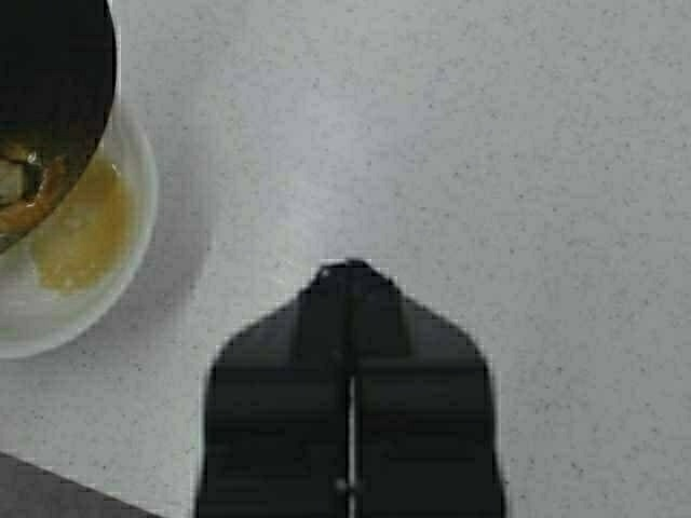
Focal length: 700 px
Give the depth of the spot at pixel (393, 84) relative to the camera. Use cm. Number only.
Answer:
36.8
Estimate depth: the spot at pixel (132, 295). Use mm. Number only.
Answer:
370
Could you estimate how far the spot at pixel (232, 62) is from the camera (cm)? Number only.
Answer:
38.4
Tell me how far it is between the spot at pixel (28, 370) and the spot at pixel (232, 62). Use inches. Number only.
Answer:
7.9
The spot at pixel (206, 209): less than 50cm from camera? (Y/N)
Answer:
Y
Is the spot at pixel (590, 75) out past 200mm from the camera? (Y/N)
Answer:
Y
